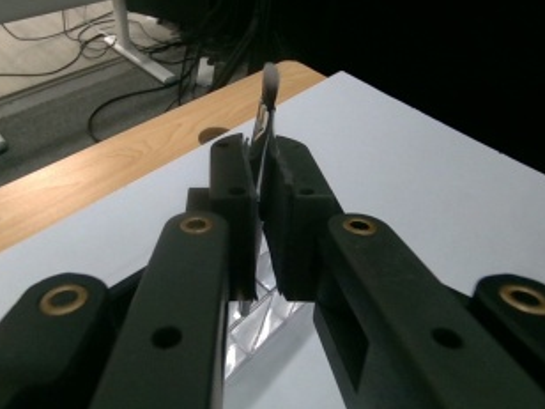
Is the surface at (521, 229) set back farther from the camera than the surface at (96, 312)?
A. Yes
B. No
A. Yes
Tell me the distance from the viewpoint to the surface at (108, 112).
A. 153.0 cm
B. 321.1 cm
A. 153.0 cm
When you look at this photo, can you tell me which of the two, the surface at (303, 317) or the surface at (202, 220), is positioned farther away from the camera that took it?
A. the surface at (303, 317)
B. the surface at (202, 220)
A. the surface at (303, 317)
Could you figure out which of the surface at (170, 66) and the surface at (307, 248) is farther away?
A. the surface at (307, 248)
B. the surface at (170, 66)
B. the surface at (170, 66)
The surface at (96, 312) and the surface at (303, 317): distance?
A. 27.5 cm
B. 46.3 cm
A. 27.5 cm
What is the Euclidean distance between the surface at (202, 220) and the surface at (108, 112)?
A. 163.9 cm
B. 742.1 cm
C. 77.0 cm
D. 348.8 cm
A. 163.9 cm
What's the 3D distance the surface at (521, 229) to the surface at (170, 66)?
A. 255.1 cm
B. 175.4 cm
B. 175.4 cm
